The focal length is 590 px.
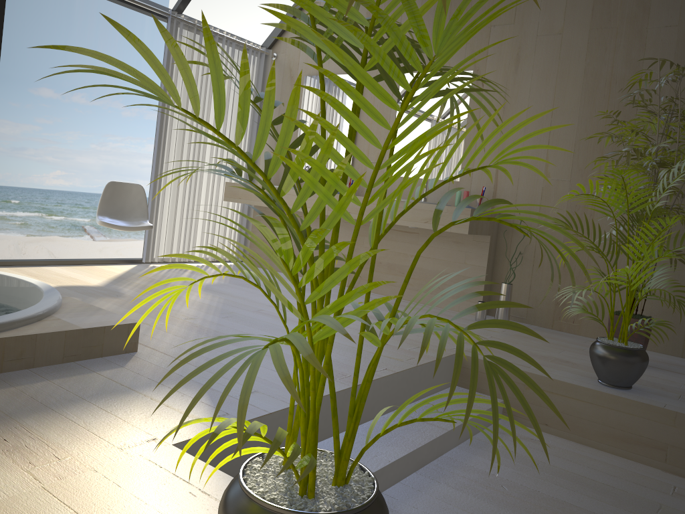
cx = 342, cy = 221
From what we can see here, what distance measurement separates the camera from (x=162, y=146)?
4.88m

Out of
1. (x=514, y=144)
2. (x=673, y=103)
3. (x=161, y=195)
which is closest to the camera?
(x=514, y=144)

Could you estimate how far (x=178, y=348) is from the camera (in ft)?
8.49

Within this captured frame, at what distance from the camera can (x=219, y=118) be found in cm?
83

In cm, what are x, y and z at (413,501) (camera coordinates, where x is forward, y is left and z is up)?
(201, -24, -95)

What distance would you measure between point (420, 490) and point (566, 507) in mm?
521

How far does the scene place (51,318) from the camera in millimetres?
2353

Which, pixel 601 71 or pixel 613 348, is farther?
pixel 601 71

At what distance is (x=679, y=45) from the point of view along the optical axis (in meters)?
3.77

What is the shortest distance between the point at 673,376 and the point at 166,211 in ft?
12.6

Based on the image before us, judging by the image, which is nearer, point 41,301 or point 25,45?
point 41,301

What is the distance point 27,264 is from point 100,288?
2.94 feet

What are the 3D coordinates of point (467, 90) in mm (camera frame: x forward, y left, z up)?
(1090, -231, 242)

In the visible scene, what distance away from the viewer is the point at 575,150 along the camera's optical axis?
162 inches

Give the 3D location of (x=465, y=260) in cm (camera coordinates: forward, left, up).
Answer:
(442, -92, -29)

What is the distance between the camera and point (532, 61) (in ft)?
14.2

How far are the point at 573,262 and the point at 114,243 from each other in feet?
42.6

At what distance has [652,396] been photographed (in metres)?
2.71

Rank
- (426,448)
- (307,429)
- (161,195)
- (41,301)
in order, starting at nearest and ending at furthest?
(307,429) → (426,448) → (41,301) → (161,195)

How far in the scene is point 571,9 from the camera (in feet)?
13.7

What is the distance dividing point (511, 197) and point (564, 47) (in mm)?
1116

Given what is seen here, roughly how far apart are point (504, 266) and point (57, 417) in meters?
3.35

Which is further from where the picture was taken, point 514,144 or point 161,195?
point 161,195
